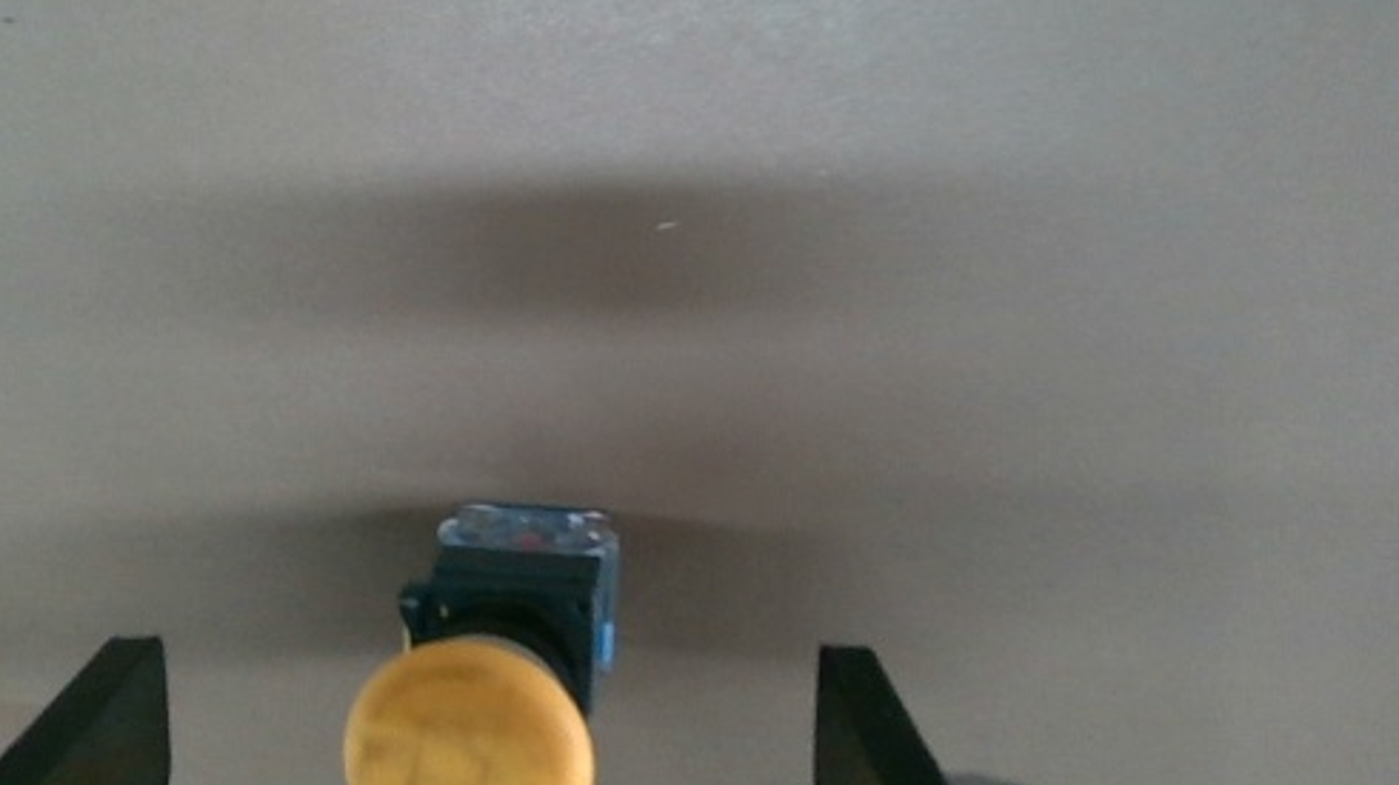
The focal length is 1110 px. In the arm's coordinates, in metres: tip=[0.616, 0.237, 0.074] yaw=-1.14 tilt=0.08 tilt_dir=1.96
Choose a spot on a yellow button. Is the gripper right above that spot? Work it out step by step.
Yellow button: at (469, 746)
Going straight down, the gripper lands at: (505, 664)
Gap right in the image ≈ -0.005 m
Gap up in the image ≈ -0.012 m
Image right, in the arm's axes = (cos(yaw), sin(yaw)) = (cos(-1.14), sin(-1.14)) = (0.418, -0.909)
Image up, in the arm's axes = (-sin(yaw), cos(yaw)) = (0.909, 0.418)
Move = gap right × image right + gap up × image up = -0.005 × (0.418, -0.909) + (-0.012) × (0.909, 0.418) = (-0.013, 0.000) m
Goal = tip + move = (0.616, 0.237) + (-0.013, 0.000) = (0.603, 0.237) m
Length of the move = √((-0.013)² + 0.000²) = 0.013 m
Lined up (within 0.02 m)? 0.013 < 0.02, so yes
